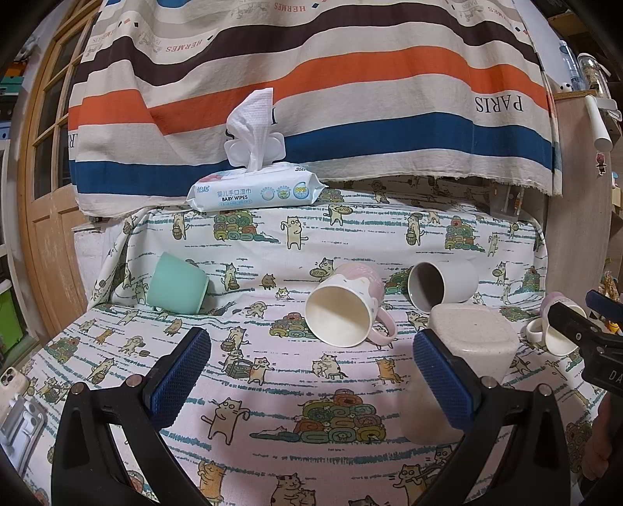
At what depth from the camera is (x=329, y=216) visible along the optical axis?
1.192 feet

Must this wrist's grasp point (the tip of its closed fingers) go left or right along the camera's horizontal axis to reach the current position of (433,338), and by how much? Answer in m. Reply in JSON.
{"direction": "right", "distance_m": 0.058}

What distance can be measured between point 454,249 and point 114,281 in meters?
0.645

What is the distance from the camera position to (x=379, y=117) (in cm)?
35.6

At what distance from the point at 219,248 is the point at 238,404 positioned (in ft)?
0.861

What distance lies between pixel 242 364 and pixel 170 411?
18.6cm

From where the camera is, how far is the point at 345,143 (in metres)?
0.389

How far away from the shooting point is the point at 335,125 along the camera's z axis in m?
0.374

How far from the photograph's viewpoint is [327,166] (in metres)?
0.425

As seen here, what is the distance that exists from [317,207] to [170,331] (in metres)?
0.288

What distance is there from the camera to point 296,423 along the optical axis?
0.553 feet

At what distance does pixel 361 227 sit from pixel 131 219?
15.66 inches

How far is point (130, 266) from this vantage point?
34.2 cm

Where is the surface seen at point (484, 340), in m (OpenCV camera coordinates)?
(0.108, 0.050, 0.114)

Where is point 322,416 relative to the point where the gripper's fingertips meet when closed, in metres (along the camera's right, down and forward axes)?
(0.011, 0.101, 0.046)

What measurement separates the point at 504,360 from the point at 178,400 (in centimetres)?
17.7

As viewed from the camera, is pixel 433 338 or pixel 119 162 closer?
pixel 433 338

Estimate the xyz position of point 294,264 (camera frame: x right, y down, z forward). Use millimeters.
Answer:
(-25, 6, 375)

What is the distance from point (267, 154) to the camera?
1.258ft

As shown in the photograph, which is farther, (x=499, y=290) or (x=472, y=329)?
(x=499, y=290)

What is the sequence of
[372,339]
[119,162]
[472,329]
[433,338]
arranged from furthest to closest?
[119,162], [372,339], [472,329], [433,338]

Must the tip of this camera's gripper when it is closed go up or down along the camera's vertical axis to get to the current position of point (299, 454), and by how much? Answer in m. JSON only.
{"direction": "down", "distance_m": 0.113}

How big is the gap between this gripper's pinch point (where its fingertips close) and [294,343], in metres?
0.166

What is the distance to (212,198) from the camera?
0.337m

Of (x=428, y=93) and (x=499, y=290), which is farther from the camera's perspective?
(x=499, y=290)

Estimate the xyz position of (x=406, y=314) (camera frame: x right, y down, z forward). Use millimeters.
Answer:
(147, 83, 339)

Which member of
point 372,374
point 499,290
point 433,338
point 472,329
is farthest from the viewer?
point 499,290
